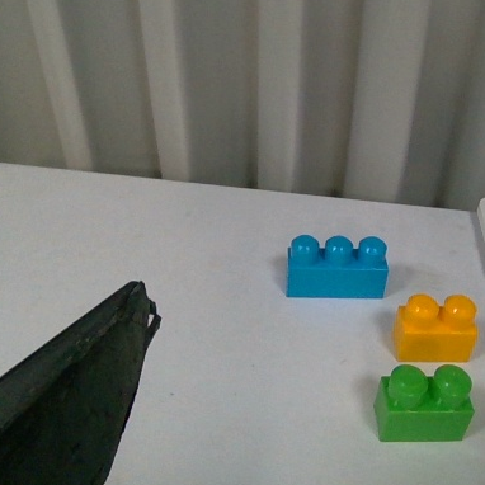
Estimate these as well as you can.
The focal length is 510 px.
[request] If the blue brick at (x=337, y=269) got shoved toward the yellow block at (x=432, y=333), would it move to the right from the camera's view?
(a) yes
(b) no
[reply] a
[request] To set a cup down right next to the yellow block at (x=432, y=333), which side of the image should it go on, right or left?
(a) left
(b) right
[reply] b
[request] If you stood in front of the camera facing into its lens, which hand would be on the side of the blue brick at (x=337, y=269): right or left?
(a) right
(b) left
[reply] b
